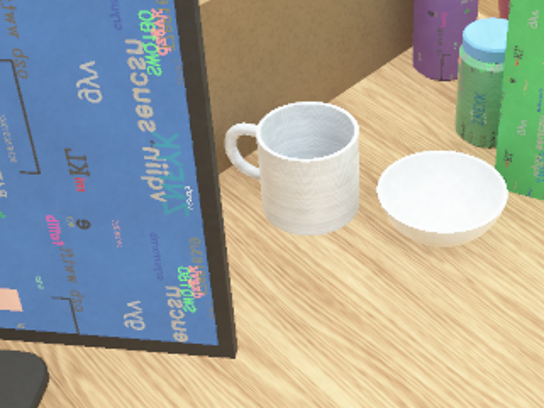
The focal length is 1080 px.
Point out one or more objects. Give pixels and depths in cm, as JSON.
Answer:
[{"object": "bowl", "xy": [441, 197], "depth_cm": 91.3}, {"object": "jar", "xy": [480, 82], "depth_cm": 92.4}]

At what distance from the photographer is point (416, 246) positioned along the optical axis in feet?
2.878

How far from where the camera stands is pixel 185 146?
54.0 centimetres

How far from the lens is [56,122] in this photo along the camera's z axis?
0.546m

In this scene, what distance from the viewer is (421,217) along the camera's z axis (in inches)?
35.36

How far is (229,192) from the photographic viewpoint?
946mm

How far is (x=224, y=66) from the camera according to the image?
91.0cm

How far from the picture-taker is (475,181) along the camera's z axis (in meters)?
0.902

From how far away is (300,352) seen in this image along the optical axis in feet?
2.612
